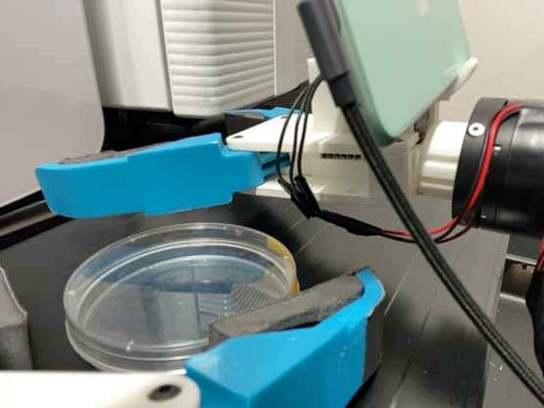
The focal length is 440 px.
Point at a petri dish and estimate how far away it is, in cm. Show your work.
Position in the image: (142, 301)
Edges: (79, 354), (256, 230)
Size in the image = sqrt((256 - 79)^2 + (354 - 230)^2) = 216 px
Actual size: about 9.6 cm
Distance from the camera = focal length * actual size / size in the image = 440 * 9.6 / 216 = 19.6 cm
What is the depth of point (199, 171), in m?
0.212
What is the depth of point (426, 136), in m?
0.191
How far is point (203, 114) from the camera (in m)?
0.356
